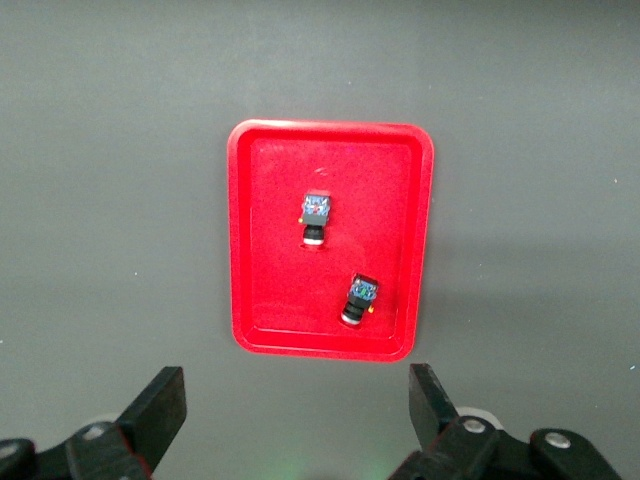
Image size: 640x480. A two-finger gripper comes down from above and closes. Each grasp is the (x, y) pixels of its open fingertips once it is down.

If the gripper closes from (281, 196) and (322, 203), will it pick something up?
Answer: No

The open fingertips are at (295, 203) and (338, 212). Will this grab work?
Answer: Yes

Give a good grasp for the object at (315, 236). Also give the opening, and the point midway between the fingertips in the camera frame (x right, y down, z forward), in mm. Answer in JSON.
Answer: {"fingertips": [[294, 217], [335, 223]], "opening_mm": 56, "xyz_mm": [-11, -33, 535]}

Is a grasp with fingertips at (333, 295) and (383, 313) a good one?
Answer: Yes

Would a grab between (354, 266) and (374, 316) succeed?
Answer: Yes

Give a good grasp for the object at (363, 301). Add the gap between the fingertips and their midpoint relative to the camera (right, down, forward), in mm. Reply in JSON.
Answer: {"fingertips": [[340, 292], [379, 305]], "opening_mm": 60, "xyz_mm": [53, 79, 560]}

